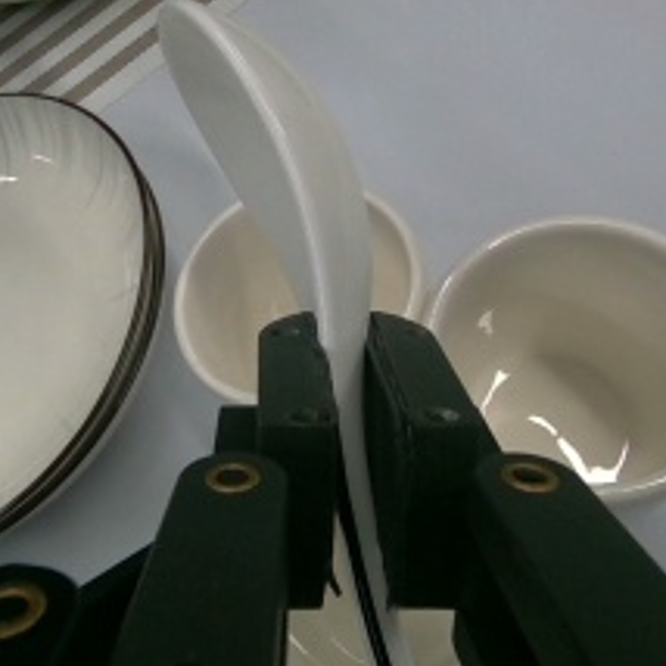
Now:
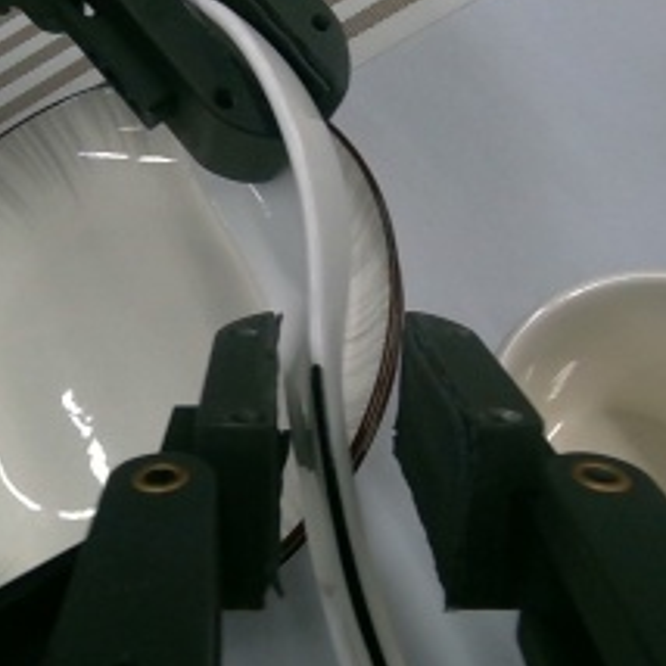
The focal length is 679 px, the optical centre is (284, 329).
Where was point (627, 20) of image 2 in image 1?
[353, 17]
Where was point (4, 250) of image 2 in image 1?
out of view
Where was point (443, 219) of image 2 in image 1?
[218, 192]
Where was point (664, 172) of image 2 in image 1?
[381, 131]
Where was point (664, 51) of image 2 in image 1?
[380, 38]
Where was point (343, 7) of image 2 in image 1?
[137, 33]
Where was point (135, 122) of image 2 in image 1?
out of view
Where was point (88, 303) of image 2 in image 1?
out of view
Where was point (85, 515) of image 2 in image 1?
out of view
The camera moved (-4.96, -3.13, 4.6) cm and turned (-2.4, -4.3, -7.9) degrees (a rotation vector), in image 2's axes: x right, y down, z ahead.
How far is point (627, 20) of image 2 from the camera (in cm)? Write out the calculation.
Same point in image 1: (353, 17)
Lens distortion: small
Corrected for the turn = (353, 17) rotated by (2.4, 4.3, 7.9) degrees = (453, -6)
Disparity in x = 453 − 627 = -174 px
Pixels from centre = 453 − 284 = 169 px
Depth = (focal length × move right − pixels from centre × move ahead) ÷ disparity = (679 × (-4.96) − 169 × 4.6) ÷ (-174) = (-3367.84 − 777.4) ÷ (-174) = -4145.24 ÷ (-174) = 23.8 cm
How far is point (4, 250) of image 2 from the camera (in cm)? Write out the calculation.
Same point in image 1: out of view, so can't triangulate
Estimated depth ≈ 24.7 cm
